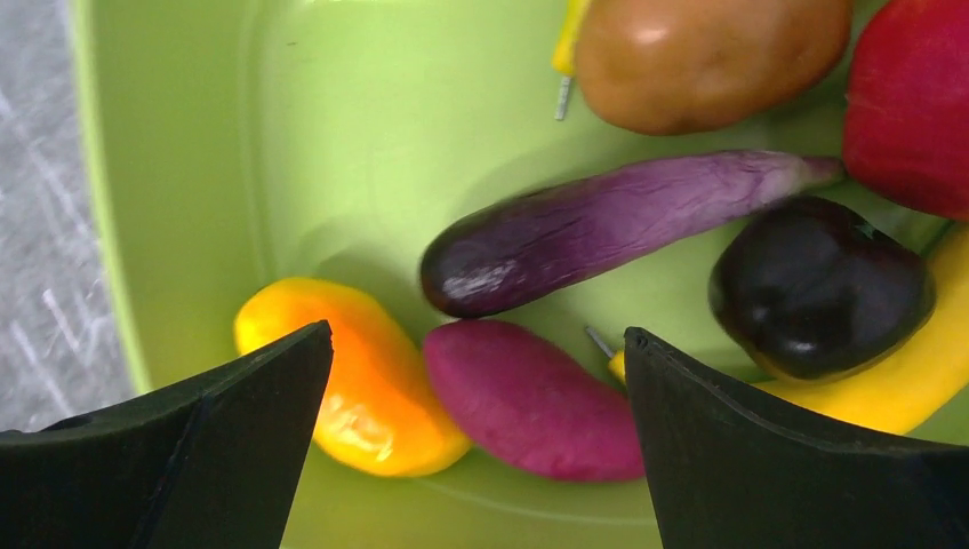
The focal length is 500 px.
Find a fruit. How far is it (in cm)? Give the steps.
Pixel: (385, 431)
Edges: (271, 284), (432, 471)
Span in pixels = √((432 − 271)² + (471 − 284)²) = 247 px
Actual span ≈ 10.7 cm
Depth = focal length × actual span ÷ span in pixels = 500 × 10.7 ÷ 247 = 21.7 cm
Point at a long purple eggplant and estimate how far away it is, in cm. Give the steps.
Pixel: (546, 239)
Edges: (423, 287), (770, 151)
Span in pixels = √((770 − 423)² + (287 − 151)²) = 373 px
Actual span ≈ 14.4 cm
Depth = focal length × actual span ÷ span in pixels = 500 × 14.4 ÷ 373 = 19.3 cm
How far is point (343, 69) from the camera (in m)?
0.237
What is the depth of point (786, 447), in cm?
6.5
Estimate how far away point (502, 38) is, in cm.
21.7
